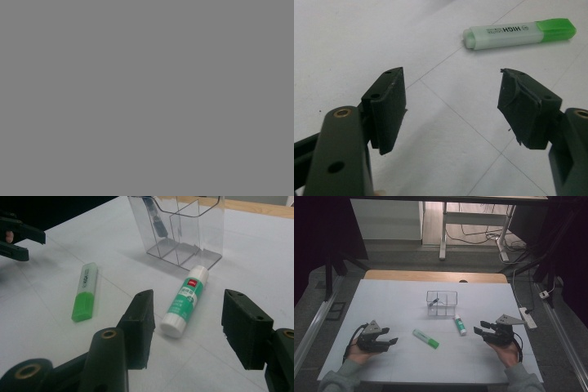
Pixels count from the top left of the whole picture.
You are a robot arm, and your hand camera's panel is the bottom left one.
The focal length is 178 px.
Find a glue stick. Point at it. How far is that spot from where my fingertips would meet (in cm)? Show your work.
Where the fingertips would meet: at (186, 304), depth ~ 11.2 cm
Glue stick: at (185, 303), depth ~ 19.3 cm
Forward = object depth - fingertip depth = 19.3 - 11.2 = 8.1 cm
Right of the fingertips ~ 0.4 cm
Down from the fingertips ~ 0.4 cm
Straight-line distance = sqrt(forward**2 + right**2 + down**2) = sqrt(8.1**2 + 0.4**2 + 0.4**2) = 8.1 cm
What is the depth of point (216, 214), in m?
0.214
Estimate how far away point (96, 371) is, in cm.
5.0
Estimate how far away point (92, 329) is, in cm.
22.0
